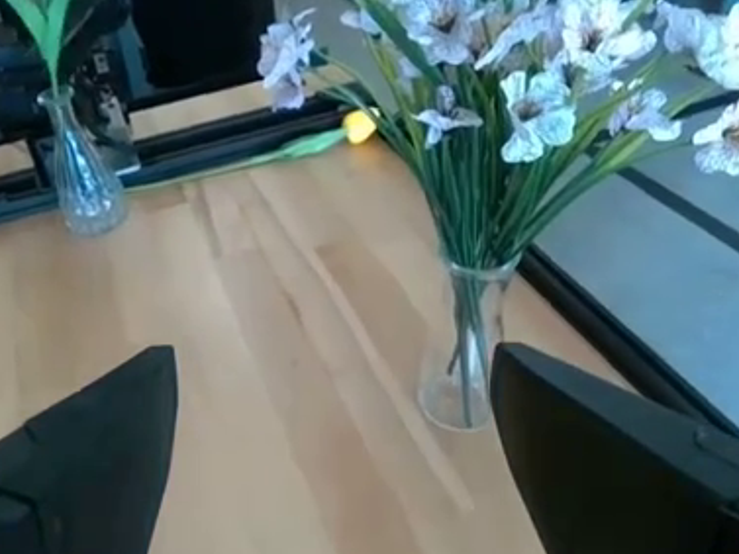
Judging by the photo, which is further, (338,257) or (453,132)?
(338,257)

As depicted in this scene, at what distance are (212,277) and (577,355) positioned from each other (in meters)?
0.313

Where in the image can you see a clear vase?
[475, 345]

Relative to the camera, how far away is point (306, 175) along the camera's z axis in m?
0.704

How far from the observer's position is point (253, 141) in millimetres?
735

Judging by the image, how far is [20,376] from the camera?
48.5 cm

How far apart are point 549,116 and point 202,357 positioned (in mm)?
338

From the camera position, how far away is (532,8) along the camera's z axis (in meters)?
0.256

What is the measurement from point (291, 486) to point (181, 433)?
0.301 feet

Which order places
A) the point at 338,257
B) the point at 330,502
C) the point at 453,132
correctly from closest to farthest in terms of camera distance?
1. the point at 453,132
2. the point at 330,502
3. the point at 338,257

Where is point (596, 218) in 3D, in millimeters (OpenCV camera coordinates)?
(684, -181, 2079)

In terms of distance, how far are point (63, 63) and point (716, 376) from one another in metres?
1.564

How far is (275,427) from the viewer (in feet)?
1.482

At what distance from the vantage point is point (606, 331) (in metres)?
0.509

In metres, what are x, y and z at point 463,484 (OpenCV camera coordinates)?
(0.058, 0.133, 0.423)

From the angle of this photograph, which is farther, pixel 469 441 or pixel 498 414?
pixel 469 441

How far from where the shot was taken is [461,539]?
0.395 meters

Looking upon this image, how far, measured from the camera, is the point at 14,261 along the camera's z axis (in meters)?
0.598
